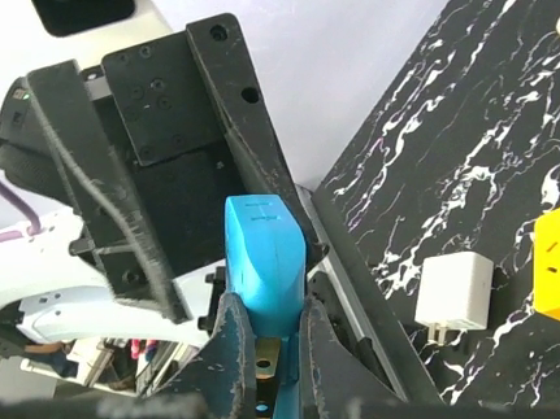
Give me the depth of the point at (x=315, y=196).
726 mm
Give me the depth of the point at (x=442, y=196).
498 mm
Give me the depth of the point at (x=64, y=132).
196 mm
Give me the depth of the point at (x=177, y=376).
87 mm
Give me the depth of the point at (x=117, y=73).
220 mm
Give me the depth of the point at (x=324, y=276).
608 mm
